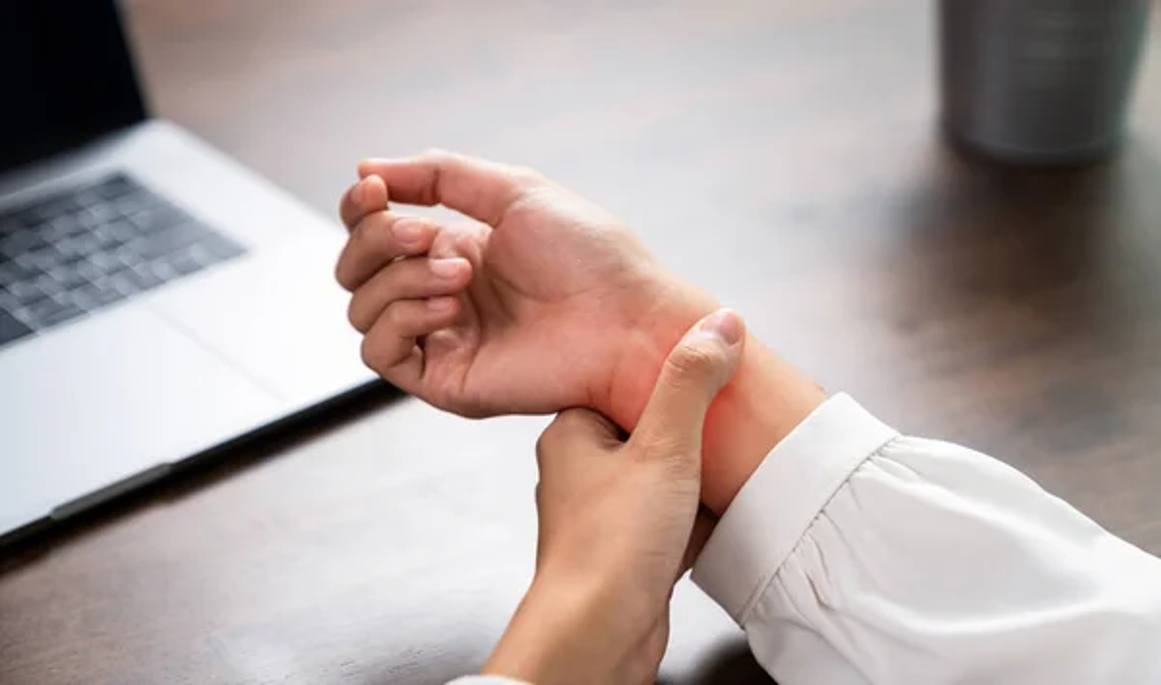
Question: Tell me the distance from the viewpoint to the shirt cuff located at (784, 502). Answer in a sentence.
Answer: The distance from the camera to the shirt cuff located at (784, 502) is 31.6 in.

